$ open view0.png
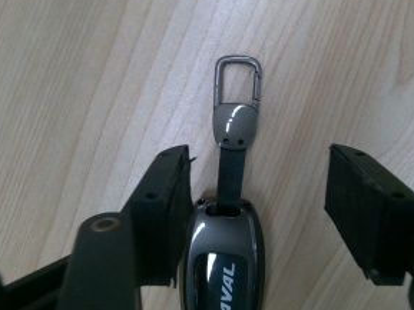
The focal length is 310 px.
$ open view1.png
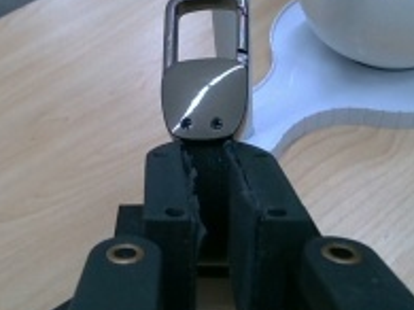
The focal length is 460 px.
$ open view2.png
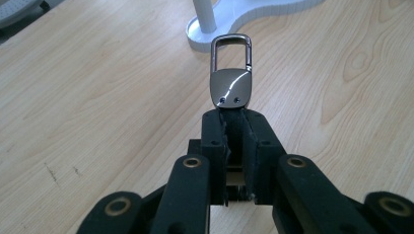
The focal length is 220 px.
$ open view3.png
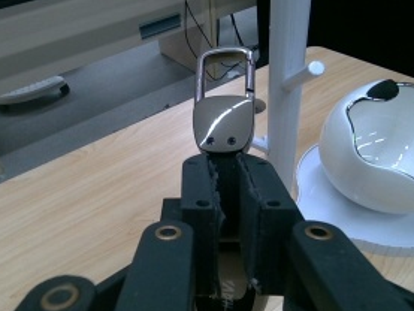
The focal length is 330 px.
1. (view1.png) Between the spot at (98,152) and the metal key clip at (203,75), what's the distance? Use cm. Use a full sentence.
The straight-line distance between the spot at (98,152) and the metal key clip at (203,75) is 22.2 centimetres.
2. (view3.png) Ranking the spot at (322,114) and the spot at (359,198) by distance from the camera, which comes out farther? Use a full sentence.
Comparing the spot at (359,198) and the spot at (322,114), the more distant object is the spot at (322,114).
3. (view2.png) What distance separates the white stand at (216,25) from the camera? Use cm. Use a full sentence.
In camera coordinates, the white stand at (216,25) has a depth of 27.6 centimetres.
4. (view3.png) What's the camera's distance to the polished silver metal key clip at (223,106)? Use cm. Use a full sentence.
From the lens, the polished silver metal key clip at (223,106) is about 11.3 centimetres away.
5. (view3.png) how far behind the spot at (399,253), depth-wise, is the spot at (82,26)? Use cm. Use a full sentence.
Relative to the camera, the spot at (82,26) is deeper than the spot at (399,253) by 97.7 centimetres.
